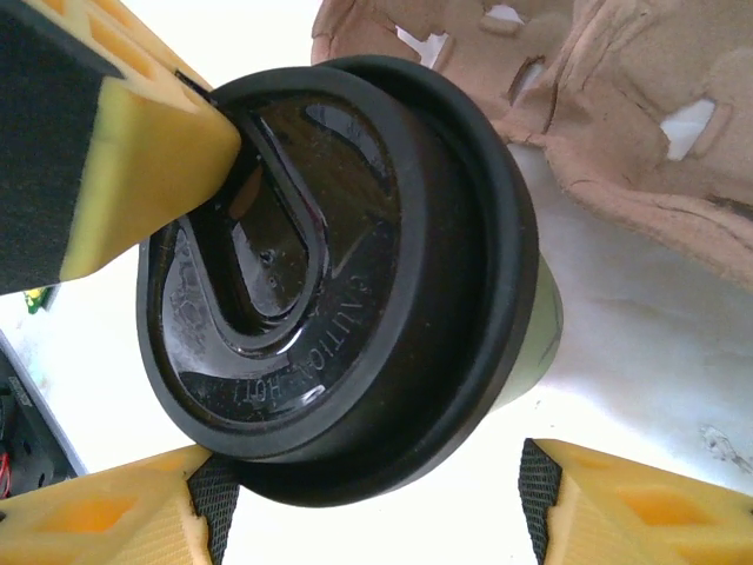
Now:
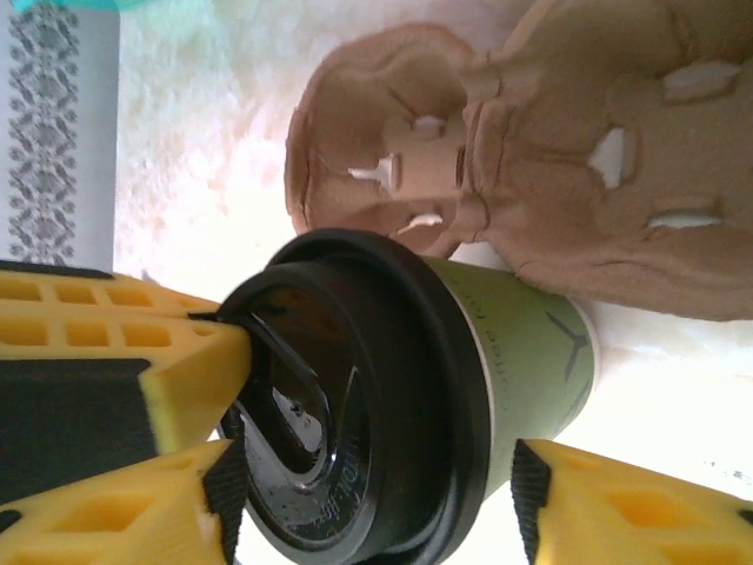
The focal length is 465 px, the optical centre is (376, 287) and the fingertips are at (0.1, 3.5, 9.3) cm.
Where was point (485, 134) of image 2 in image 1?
[600, 26]
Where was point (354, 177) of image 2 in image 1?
[398, 36]
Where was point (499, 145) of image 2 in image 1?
[602, 50]
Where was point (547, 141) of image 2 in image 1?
[643, 77]
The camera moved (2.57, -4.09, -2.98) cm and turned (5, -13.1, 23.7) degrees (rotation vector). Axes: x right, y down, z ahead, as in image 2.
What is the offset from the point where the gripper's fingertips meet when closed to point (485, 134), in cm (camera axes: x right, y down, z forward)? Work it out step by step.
Same point in image 1: (600, 26)
Lens distortion: small
Without the rotation = (600, 26) rotated by (-5, 13.1, -23.7) degrees = (596, -43)
Disparity in y = -43 − 134 = -177 px
Pixels from centre = -43 − 287 = -330 px
Depth = (focal length × move down − pixels from centre × move ahead) ÷ disparity = (465 × (-4.09) − (-330) × (-2.98)) ÷ (-177) = (-1901.85 − 983.4) ÷ (-177) = -2885.25 ÷ (-177) = 16.3 cm
Right of the camera = (x − centre x) × depth ÷ focal length = (485 − 376) × 16.3 ÷ 465 = 3.8 cm
Down from the camera = (y − centre y) × depth ÷ focal length = (134 − 287) × 16.3 ÷ 465 = -5.4 cm
Offset = (right, down, depth) − fingertips = (3.8, -5.4, 16.3) − (0.1, 3.5, 9.3) = (3.7, -8.9, 7.0) cm
Would closing now pinch that exact spot? no
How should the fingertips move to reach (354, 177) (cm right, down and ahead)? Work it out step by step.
Same point in image 1: (398, 36)
Lens distortion: small
Without the rotation = (398, 36) rotated by (-5, 13.1, -23.7) degrees = (408, 73)
Disparity in y = 73 − 177 = -104 px
Pixels from centre = 73 − 287 = -214 px
Depth = (focal length × move down − pixels from centre × move ahead) ÷ disparity = (465 × (-4.09) − (-214) × (-2.98)) ÷ (-104) = (-1901.85 − 637.72) ÷ (-104) = -2539.57 ÷ (-104) = 24.4 cm
Right of the camera = (x − centre x) × depth ÷ focal length = (354 − 376) × 24.4 ÷ 465 = -1.2 cm
Down from the camera = (y − centre y) × depth ÷ focal length = (177 − 287) × 24.4 ÷ 465 = -5.8 cm
Offset = (right, down, depth) − fingertips = (-1.2, -5.8, 24.4) − (0.1, 3.5, 9.3) = (-1.3, -9.3, 15.1) cm
Would closing now pinch that exact spot? no
